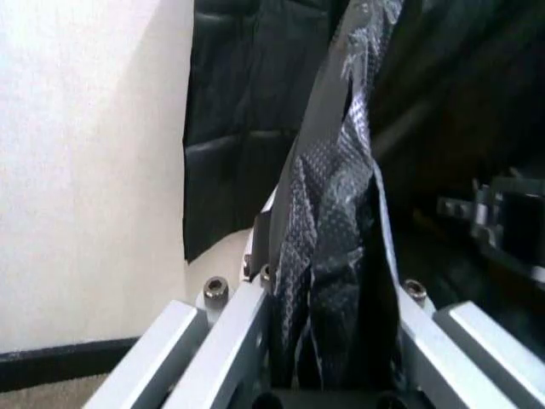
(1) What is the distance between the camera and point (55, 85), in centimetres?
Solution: 29.8 cm.
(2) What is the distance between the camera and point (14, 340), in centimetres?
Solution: 38.4 cm.
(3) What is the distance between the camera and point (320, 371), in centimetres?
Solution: 7.9 cm.
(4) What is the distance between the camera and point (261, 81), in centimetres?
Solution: 32.1 cm.
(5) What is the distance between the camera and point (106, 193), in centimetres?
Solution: 35.3 cm.
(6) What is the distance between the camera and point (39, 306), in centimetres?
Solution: 37.7 cm.
